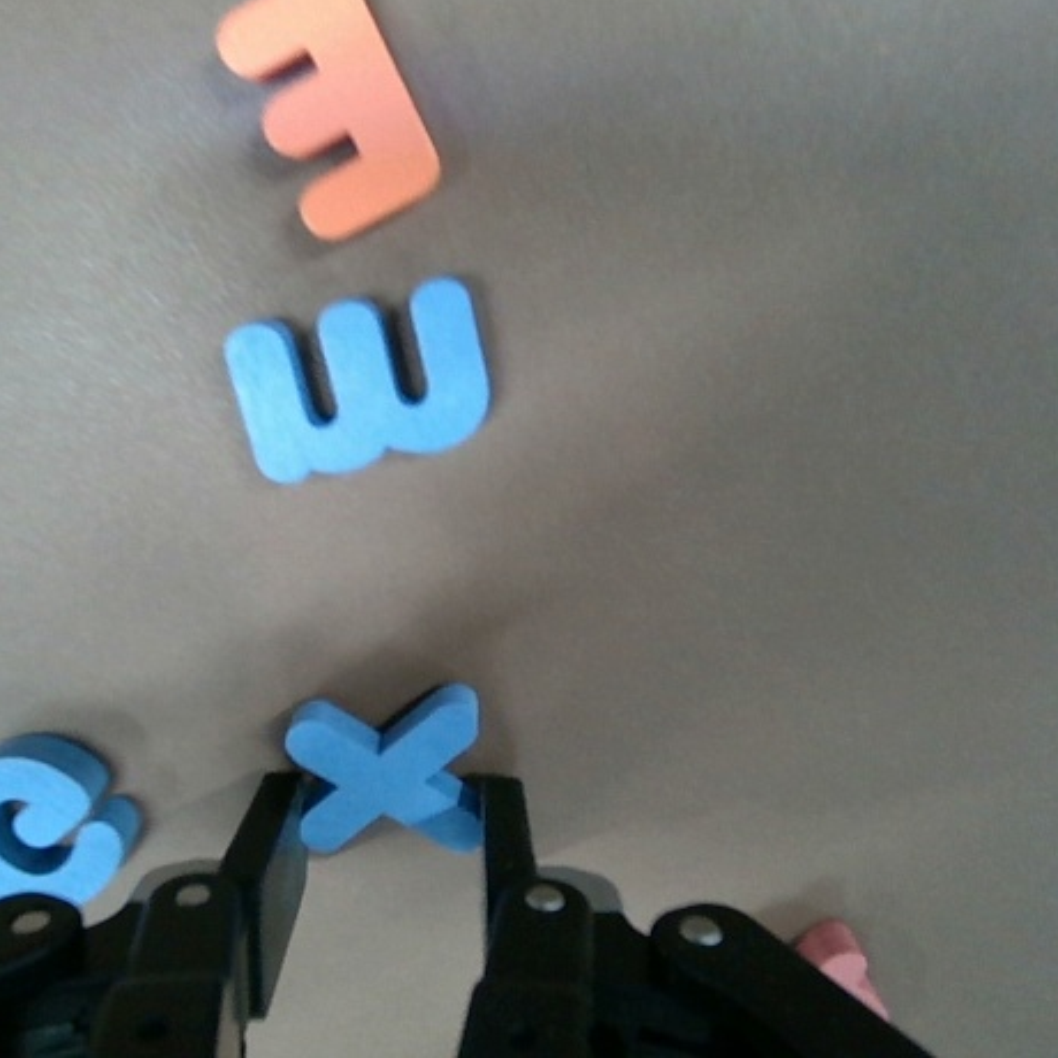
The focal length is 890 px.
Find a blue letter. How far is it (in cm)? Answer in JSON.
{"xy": [376, 419], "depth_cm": 13.2}
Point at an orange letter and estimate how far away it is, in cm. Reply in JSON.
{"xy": [313, 17], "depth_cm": 11.7}
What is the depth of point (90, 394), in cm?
13.9
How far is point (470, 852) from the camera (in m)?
0.16
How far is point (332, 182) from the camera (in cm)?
12.3
